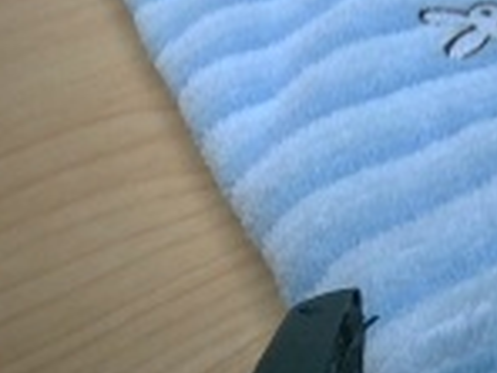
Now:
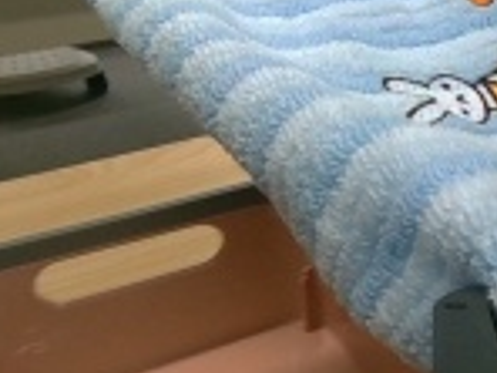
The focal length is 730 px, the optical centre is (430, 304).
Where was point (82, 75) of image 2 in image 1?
out of view
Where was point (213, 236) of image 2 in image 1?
out of view
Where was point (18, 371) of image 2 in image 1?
out of view
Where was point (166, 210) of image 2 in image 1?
out of view
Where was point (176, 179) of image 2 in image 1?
out of view
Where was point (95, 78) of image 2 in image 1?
out of view
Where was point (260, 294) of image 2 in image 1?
out of view
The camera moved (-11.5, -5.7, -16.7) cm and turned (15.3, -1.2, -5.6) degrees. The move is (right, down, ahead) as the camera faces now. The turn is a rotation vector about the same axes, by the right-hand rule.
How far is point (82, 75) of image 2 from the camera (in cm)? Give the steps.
In image 1: out of view, so can't triangulate
Depth ~ 176.3 cm
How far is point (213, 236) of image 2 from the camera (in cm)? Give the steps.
In image 1: out of view, so can't triangulate
Depth ~ 45.9 cm
